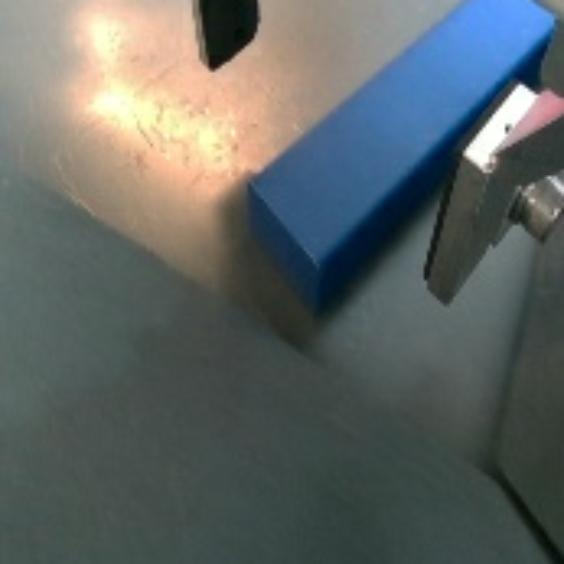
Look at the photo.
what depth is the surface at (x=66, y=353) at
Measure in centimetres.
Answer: Roughly 10.0 cm.
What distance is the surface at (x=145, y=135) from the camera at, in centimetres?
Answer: Roughly 18.9 cm.
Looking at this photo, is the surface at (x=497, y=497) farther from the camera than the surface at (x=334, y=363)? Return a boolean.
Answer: False
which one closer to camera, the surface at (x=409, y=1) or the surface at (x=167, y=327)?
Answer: The surface at (x=167, y=327).
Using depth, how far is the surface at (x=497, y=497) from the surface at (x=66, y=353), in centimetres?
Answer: Roughly 9.8 cm.
